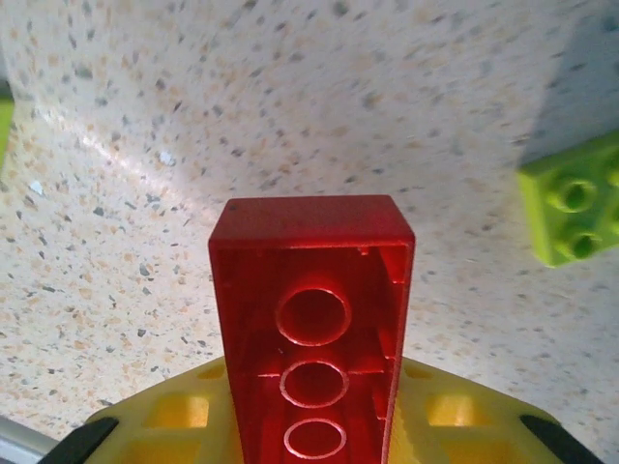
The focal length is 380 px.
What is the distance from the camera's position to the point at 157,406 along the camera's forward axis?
6.7 cm

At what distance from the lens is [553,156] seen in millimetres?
109

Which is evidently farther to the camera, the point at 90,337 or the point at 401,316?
the point at 90,337

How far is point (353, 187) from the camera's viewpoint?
0.114 meters

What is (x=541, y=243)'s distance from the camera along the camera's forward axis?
11.4 cm

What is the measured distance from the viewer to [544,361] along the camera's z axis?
139mm

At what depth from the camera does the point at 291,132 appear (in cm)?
10.8

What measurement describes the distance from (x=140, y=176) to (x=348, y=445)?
0.091 metres

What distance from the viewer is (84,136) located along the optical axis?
108mm

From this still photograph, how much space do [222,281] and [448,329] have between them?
98mm

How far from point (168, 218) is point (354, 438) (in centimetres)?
8.1

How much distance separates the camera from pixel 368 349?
7.4 centimetres

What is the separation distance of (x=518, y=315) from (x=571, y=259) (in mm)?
30

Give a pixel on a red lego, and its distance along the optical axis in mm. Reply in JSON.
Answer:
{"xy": [310, 290], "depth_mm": 69}

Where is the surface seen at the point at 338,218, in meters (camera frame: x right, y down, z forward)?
(0.005, -0.003, 0.066)

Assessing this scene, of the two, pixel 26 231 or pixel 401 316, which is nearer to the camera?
pixel 401 316

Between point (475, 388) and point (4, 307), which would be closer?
point (475, 388)

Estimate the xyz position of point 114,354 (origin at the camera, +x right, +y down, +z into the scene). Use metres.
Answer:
(-0.071, 0.043, 0.136)
